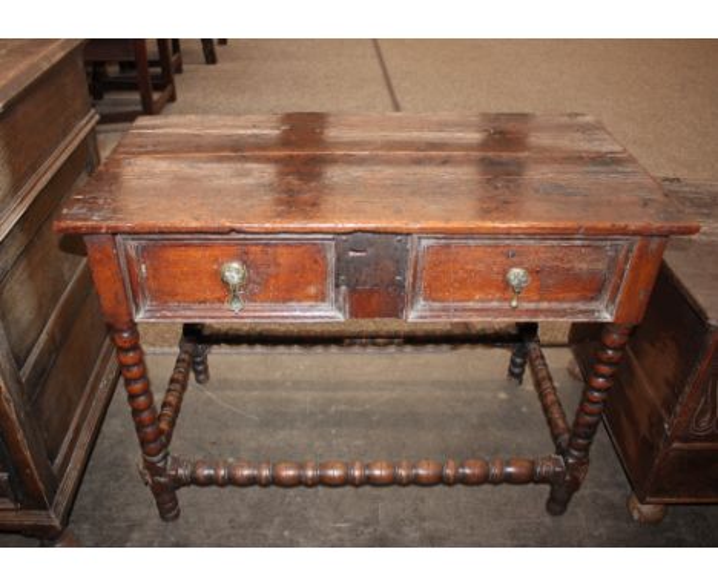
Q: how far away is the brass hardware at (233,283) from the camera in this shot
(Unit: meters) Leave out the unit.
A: 1.41
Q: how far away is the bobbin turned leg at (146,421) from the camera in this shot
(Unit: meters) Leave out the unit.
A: 1.63
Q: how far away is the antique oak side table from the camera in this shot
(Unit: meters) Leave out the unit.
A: 1.42
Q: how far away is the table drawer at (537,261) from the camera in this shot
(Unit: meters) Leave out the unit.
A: 1.43
